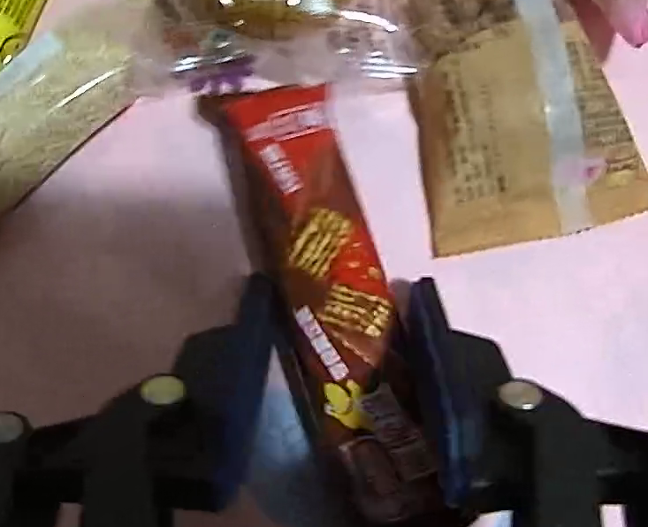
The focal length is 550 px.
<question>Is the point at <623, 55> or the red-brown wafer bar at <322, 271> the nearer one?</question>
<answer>The red-brown wafer bar at <322, 271> sits closer.</answer>
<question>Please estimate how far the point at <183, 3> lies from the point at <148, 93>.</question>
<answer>roughly 2.8 cm</answer>
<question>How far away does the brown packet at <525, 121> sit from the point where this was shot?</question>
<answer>The brown packet at <525, 121> sits about 13.0 cm away.</answer>
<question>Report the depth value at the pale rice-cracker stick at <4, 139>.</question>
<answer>I'd say 11.7 cm.</answer>
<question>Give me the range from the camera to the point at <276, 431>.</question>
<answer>The point at <276, 431> sits about 12.6 cm away.</answer>
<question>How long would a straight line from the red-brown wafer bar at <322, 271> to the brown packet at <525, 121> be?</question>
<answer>6.5 cm</answer>
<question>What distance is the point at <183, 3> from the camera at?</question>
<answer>I'd say 13.5 cm.</answer>
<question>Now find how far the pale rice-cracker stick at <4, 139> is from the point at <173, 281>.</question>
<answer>Around 5.6 cm, point to point.</answer>
